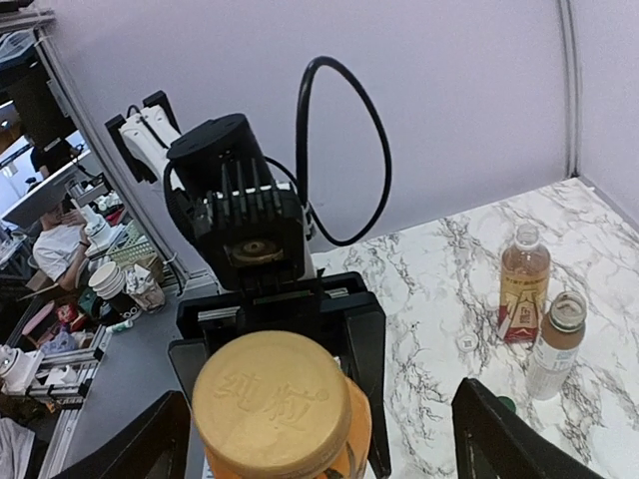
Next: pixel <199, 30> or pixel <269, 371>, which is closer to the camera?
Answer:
pixel <269, 371>
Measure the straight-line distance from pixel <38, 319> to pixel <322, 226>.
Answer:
254.7 cm
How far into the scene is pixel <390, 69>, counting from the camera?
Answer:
58.0 cm
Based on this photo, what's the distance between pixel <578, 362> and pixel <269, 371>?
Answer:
48.6 cm
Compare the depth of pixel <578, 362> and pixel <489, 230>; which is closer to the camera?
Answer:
pixel <578, 362>
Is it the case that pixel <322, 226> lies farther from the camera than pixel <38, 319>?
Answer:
no
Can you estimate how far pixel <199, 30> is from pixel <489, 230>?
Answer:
66.9 cm
